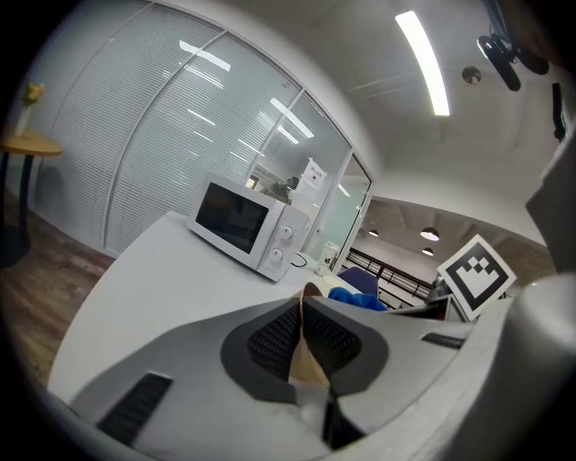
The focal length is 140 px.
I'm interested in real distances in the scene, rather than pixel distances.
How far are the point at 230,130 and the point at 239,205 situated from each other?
105.6 cm

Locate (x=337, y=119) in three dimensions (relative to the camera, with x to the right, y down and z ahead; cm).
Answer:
(67.1, -155.3, 152.1)

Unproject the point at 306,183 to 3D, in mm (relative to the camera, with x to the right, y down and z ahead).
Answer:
(229, -591, 1641)

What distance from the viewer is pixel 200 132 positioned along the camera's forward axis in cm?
91.1

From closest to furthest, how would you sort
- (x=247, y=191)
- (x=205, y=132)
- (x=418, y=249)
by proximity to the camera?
(x=247, y=191)
(x=205, y=132)
(x=418, y=249)

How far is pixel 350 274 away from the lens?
50.05 inches

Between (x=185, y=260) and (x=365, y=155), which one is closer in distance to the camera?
(x=185, y=260)

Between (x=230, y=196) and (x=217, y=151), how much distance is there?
91.6 centimetres

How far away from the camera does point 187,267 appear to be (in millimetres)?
306

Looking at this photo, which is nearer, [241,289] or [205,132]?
[241,289]

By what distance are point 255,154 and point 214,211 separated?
1.00 metres

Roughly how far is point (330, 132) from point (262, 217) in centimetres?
183.0

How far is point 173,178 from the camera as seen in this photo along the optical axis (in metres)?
0.93

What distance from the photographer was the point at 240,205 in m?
0.46

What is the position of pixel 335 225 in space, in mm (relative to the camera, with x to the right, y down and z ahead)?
(849, -81, 2350)

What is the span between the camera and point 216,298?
0.27 m

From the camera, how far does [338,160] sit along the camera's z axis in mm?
1817

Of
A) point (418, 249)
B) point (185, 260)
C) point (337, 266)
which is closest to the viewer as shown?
point (185, 260)

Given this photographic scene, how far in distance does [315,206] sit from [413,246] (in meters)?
3.54

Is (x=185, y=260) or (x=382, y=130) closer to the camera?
(x=185, y=260)

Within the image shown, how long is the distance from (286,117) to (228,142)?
2.272 feet

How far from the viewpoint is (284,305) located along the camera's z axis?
3.57 inches

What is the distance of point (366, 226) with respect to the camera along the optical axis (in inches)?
169.34
